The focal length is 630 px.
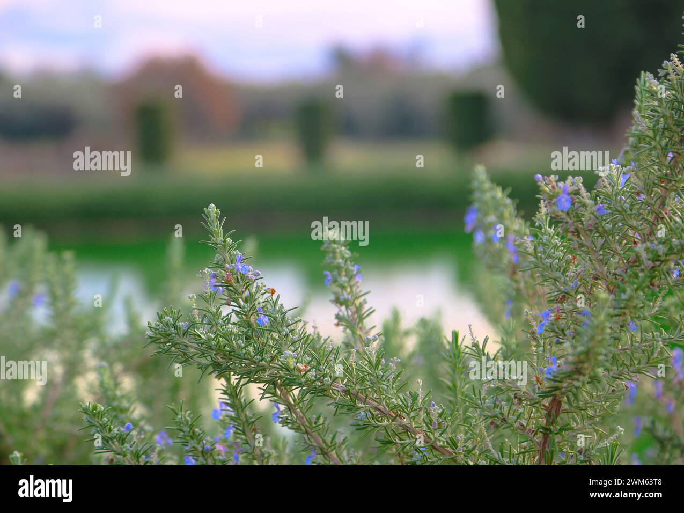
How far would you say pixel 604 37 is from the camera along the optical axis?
15746 millimetres

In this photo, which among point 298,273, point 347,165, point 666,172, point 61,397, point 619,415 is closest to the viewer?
point 666,172

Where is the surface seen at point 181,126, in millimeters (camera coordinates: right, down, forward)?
(-5518, -4443, 21624)

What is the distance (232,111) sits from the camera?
938 inches

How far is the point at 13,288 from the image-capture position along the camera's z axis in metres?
2.71

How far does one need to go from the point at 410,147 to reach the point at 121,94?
10.8 meters

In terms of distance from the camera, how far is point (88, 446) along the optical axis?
7.89 feet

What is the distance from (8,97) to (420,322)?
23360 mm

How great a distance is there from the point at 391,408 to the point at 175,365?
1454 mm

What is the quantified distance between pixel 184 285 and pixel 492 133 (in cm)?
1792

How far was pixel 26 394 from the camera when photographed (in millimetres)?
2670

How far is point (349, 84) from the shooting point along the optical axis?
80.7ft

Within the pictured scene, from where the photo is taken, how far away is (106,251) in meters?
12.4

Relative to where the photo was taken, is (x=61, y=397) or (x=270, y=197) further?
(x=270, y=197)

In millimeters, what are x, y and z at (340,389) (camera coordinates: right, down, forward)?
(-2, 229, 1091)

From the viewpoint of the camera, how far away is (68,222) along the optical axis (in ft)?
47.3

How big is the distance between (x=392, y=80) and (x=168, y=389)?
23.7m

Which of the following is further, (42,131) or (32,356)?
(42,131)

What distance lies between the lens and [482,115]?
62.1 feet

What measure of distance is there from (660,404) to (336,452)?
128 centimetres

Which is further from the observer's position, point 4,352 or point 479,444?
point 4,352

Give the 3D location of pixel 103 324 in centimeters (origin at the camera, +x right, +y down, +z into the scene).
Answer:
(-96, 28, 254)

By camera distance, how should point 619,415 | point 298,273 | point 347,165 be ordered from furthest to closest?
point 347,165
point 298,273
point 619,415
